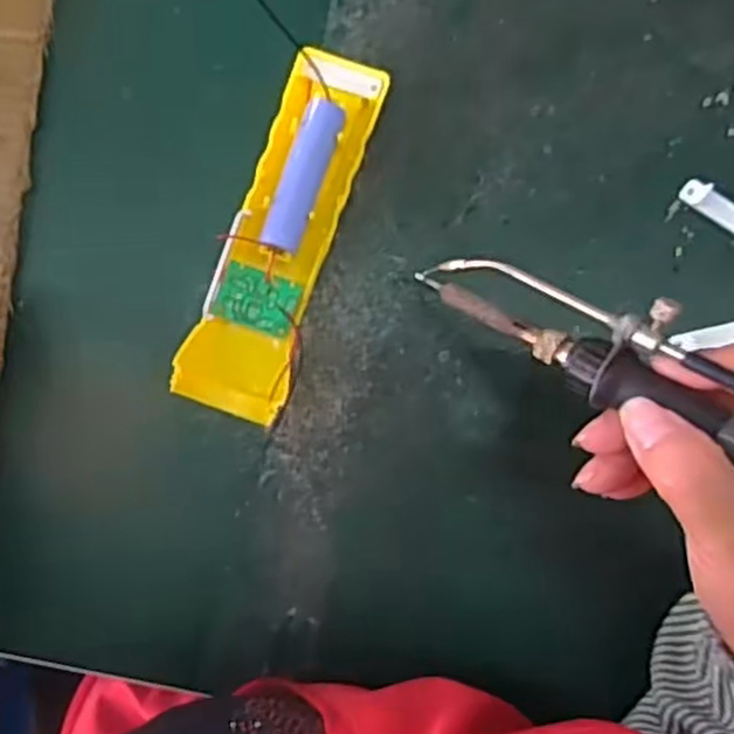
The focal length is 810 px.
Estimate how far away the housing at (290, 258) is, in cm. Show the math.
Endpoints: (338, 57), (219, 412)
Actual size ≈ 16.9 cm
Size in pixels = √((338 − 219)² + (412 − 57)²) = 374 px
Depth = focal length × actual size / size in pixels = 810 × 16.9 / 374 = 36.6 cm
